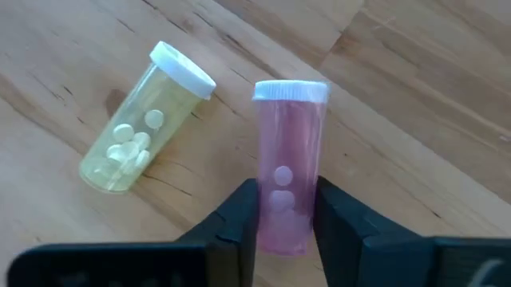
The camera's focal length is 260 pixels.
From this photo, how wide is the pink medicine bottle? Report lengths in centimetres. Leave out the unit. 2.2
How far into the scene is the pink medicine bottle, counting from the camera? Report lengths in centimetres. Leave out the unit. 9.3
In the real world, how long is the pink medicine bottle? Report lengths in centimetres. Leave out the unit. 6.4
